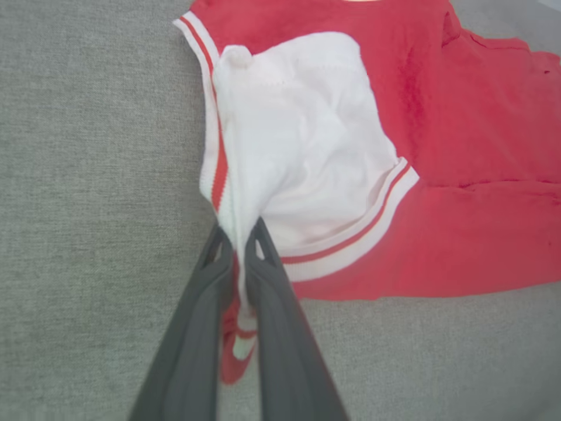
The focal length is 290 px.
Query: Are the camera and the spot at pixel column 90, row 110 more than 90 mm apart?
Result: Yes
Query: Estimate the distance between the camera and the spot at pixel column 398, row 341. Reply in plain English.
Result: About 202 mm.
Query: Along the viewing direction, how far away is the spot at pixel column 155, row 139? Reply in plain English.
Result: Around 156 mm.
